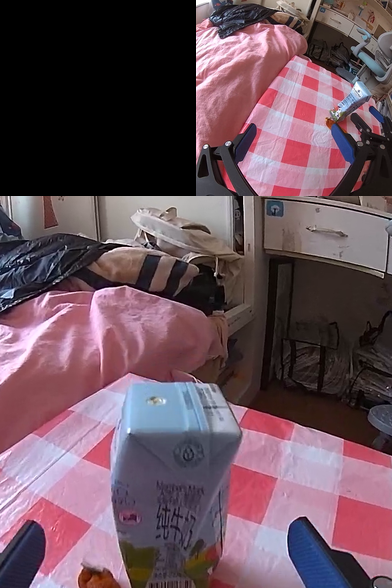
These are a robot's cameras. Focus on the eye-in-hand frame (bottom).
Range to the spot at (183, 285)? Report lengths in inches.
27.6 in

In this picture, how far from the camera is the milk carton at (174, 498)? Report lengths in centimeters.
12.3 cm

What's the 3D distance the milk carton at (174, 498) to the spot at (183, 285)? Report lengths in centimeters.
64.9 cm

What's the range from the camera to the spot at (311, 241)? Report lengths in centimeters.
88.6 cm

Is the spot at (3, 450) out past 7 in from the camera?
yep

